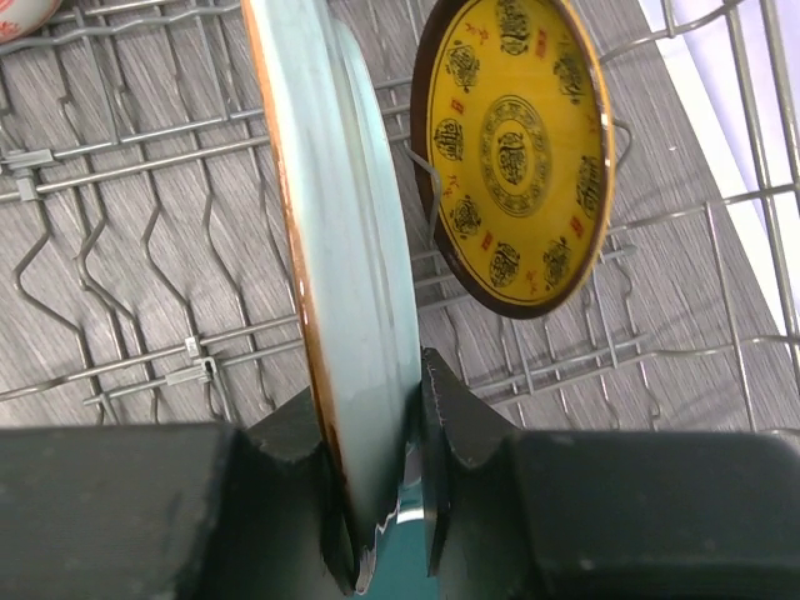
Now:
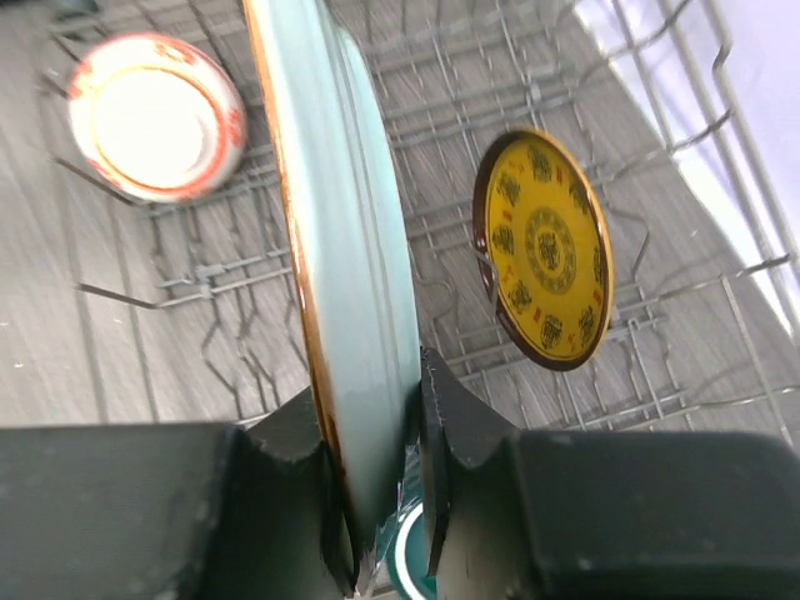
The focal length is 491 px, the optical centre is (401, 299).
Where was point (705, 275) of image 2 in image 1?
[679, 201]
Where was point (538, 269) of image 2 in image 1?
[493, 181]
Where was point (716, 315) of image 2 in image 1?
[685, 249]
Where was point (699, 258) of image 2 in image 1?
[674, 179]
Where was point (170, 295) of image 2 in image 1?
out of view
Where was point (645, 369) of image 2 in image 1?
[603, 310]
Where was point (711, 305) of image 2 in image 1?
[681, 237]
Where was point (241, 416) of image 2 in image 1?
[93, 364]
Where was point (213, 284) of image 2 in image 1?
[38, 179]
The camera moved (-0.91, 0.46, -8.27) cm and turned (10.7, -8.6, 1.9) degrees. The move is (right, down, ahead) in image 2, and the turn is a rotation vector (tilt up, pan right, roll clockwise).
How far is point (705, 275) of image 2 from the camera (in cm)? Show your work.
Same point in image 1: (679, 201)
Lens distortion: small
Corrected for the turn = (679, 201) rotated by (-10.7, 8.6, -1.9) degrees = (776, 278)
Shift in x = 776 - 705 = 71 px
Pixels from centre = 776 - 401 = 375 px
Depth = (focal length · move right - pixels from centre · move ahead) / shift = (491 · (-0.91) - 375 · (-8.27)) / 71 = (-446.81 - (-3101.25)) / 71 = 2654.44 / 71 = 37.4 cm
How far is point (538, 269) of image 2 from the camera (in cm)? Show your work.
Same point in image 1: (493, 181)
Lens distortion: small
Corrected for the turn = (493, 181) rotated by (-10.7, 8.6, -1.9) degrees = (566, 268)
Shift in x = 566 - 538 = 28 px
Pixels from centre = 566 - 401 = 165 px
Depth = (focal length · move right - pixels from centre · move ahead) / shift = (491 · (-0.91) - 165 · (-8.27)) / 28 = (-446.81 - (-1364.55)) / 28 = 917.74 / 28 = 32.8 cm
